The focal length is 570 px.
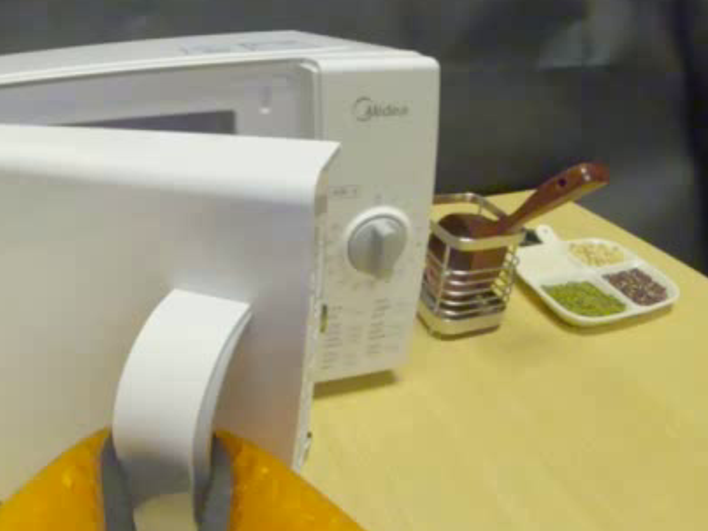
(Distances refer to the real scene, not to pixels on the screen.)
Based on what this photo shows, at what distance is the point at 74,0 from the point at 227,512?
0.675m

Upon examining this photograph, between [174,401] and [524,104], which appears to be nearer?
[174,401]

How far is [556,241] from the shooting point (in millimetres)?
668

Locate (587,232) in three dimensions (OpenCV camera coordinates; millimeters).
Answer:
(316, -35, 705)

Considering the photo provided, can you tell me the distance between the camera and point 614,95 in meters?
0.905

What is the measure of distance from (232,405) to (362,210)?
0.712 ft

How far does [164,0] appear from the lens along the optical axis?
0.589 m

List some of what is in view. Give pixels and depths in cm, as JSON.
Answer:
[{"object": "microwave", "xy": [266, 99], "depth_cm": 29.3}]

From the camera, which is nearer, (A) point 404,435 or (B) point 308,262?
(B) point 308,262

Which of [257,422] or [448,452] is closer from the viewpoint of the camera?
[257,422]

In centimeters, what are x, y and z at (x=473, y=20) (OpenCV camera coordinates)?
(20.2, -39.1, 75.4)

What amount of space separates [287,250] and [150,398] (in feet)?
0.158

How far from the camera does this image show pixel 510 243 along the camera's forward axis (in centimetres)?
47.7

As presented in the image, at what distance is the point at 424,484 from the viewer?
0.355 m

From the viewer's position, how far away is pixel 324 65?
0.941ft

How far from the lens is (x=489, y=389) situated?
451mm

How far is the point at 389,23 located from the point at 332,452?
619 mm

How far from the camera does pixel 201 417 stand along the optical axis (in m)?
0.116
